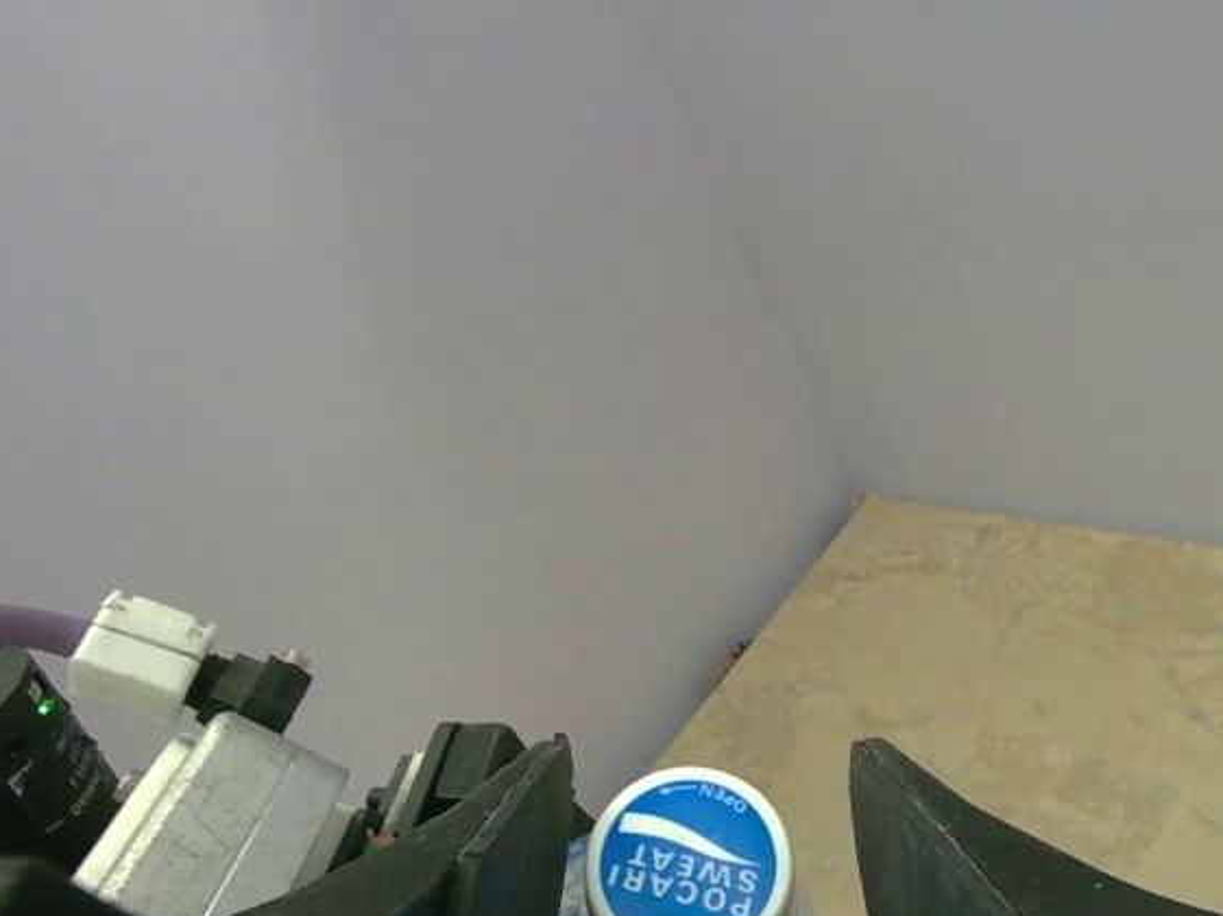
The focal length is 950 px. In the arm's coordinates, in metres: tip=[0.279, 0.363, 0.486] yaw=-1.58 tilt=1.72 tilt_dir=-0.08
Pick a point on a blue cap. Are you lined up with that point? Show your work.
Blue cap: pixel (689, 884)
Spot straight below the gripper: below the image
Error right in the image ≈ -0.003 m
Error up in the image ≈ -0.019 m (measured parallel to the ground, though from here the point appears above the landing spot)
Image right, in the arm's axes = (cos(yaw), sin(yaw)) = (cos(-1.58), sin(-1.58)) = (-0.009, -1.000)
Image up, in the arm's axes = (-sin(yaw), cos(yaw)) = (1.000, -0.009)
Move = error right × image right + error up × image up = -0.003 × (-0.009, -1.000) + (-0.019) × (1.000, -0.009) = (-0.019, 0.003) m
Target = tip + move = (0.279, 0.363) + (-0.019, 0.003) = (0.260, 0.366) m
Length of the move = √((-0.019)² + 0.003²) = 0.019 m
Lined up (within 0.02 m)? 0.019 < 0.02, so yes
